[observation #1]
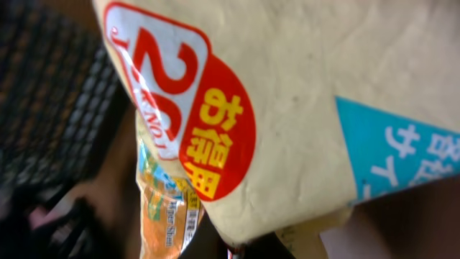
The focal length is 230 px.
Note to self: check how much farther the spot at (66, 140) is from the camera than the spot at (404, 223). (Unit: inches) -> 11.1 inches.
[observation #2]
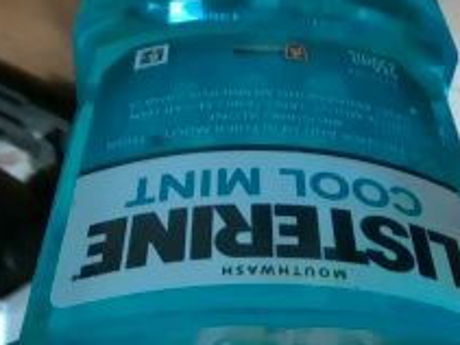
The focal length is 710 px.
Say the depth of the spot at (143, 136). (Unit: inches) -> 3.9 inches.
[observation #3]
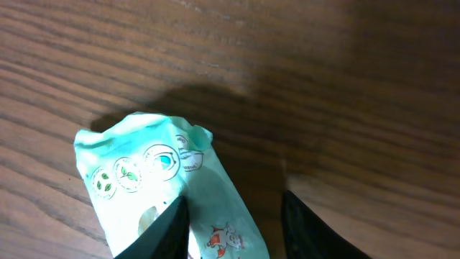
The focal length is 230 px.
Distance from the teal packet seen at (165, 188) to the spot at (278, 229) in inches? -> 2.4 inches.
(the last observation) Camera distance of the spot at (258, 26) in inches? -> 4.2 inches.
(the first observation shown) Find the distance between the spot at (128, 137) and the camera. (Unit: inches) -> 20.5 inches.
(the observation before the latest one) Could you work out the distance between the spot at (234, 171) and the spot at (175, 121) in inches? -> 0.5 inches.
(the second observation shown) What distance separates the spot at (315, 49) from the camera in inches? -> 4.2 inches.
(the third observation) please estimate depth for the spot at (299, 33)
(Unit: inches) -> 4.1 inches.
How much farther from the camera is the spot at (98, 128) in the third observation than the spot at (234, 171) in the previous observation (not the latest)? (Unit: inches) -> 1.2 inches.
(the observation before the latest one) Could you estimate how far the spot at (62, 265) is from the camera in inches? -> 3.5 inches.
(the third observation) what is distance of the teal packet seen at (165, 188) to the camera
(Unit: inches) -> 3.8 inches.
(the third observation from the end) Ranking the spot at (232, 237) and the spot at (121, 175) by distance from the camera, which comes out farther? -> The spot at (121, 175).
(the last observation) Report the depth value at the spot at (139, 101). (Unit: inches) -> 4.6 inches.
